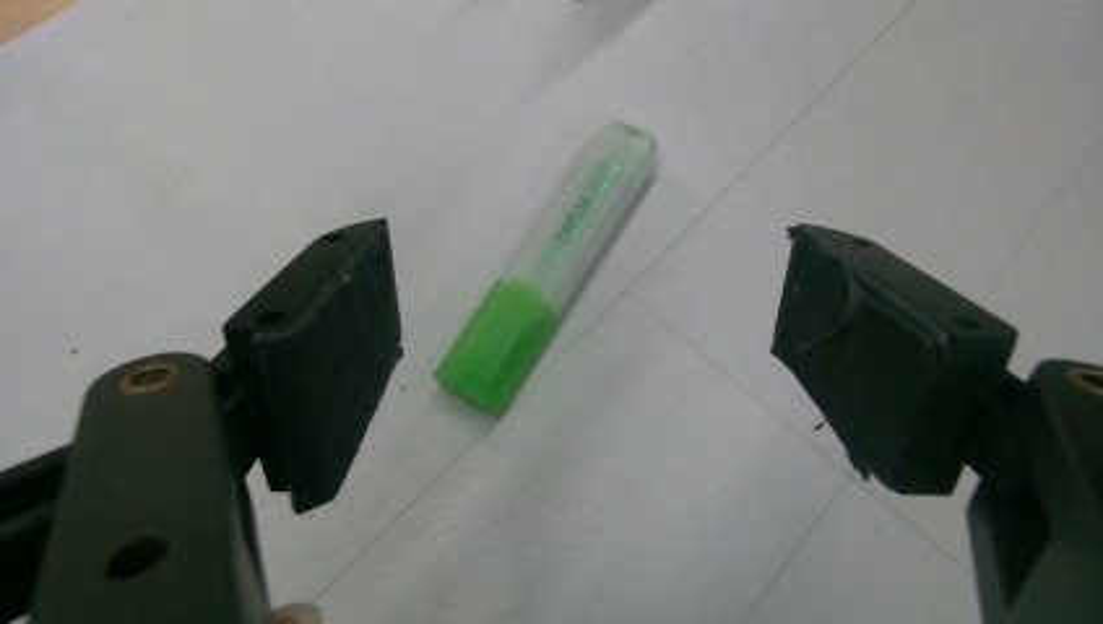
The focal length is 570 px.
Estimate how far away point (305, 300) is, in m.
0.08
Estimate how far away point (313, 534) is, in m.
0.17
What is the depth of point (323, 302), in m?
0.08
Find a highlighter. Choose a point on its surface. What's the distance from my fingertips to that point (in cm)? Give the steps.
Where the fingertips would meet: pixel (576, 287), depth: about 10.8 cm
Highlighter: pixel (547, 269), depth: about 19.2 cm
Ahead = object depth - fingertip depth = 19.2 - 10.8 = 8.4 cm
Right of the fingertips: about -0.6 cm
Down from the fingertips: about -1.0 cm
Total distance = sqrt(ahead^2 + right^2 + down^2) = sqrt(8.4^2 + (-0.6)^2 + (-1.0)^2) = 8.5 cm
